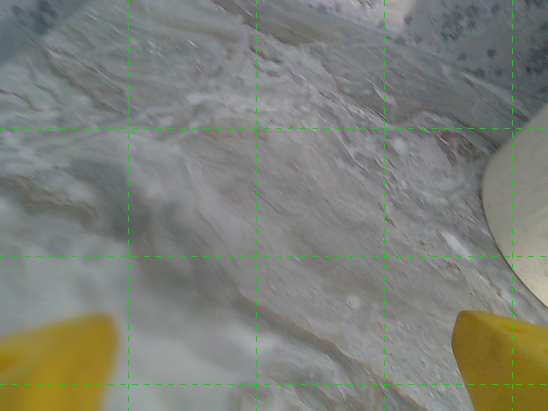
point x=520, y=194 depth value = 0.272 m
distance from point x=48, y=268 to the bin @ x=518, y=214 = 0.356 m
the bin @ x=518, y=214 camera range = 0.271 m
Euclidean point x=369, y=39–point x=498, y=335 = 0.423 m
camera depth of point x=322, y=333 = 0.236 m
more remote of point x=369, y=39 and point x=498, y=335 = point x=369, y=39
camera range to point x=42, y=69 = 0.303 m
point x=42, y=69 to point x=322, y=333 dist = 0.333 m
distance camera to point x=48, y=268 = 0.224 m
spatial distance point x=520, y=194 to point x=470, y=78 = 0.214 m
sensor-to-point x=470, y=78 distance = 0.418 m
